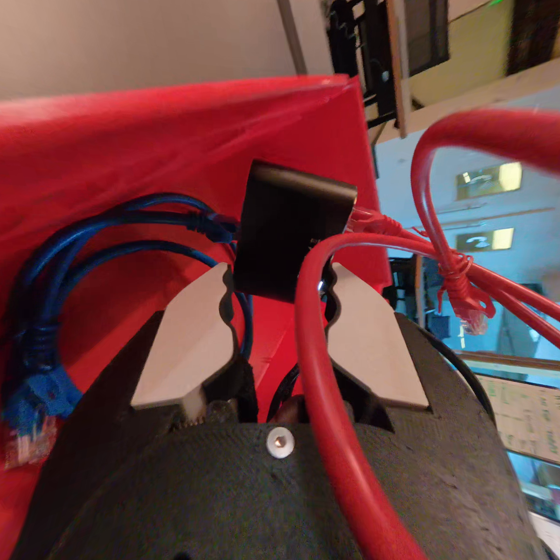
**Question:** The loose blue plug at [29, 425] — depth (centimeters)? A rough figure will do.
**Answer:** It's about 8 centimeters away.

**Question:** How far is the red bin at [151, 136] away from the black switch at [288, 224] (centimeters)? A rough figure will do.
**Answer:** Approximately 7 centimeters.

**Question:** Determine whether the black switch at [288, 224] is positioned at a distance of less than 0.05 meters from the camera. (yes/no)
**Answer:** no

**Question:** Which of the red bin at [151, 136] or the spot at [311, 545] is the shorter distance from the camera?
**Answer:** The spot at [311, 545], I think.

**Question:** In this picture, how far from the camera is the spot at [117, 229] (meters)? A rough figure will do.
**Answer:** Roughly 0.13 meters from the viewpoint.

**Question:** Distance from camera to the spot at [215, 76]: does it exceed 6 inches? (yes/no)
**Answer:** yes

